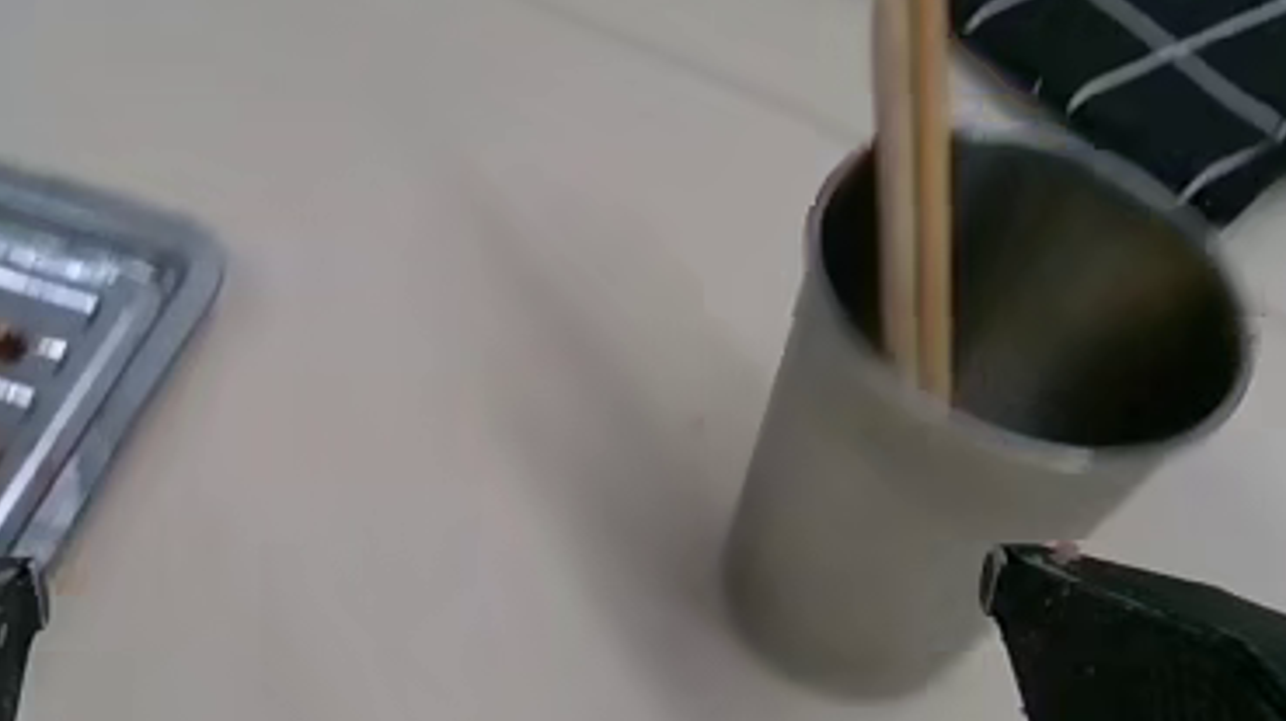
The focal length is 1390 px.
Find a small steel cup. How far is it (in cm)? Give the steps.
Location: (1103, 346)
Edge pixels: (726, 568), (1154, 185)
Size in pixels = sqrt((1154 - 726)**2 + (568 - 185)**2) = 574 px
Physical size ~ 9.6 cm
Distance = focal length * physical size / size in pixels = 1390 * 9.6 / 574 = 23.2 cm
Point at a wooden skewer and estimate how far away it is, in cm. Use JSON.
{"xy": [886, 22], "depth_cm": 19.1}
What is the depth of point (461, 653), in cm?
24.9
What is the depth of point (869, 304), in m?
0.222
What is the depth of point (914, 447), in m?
0.201
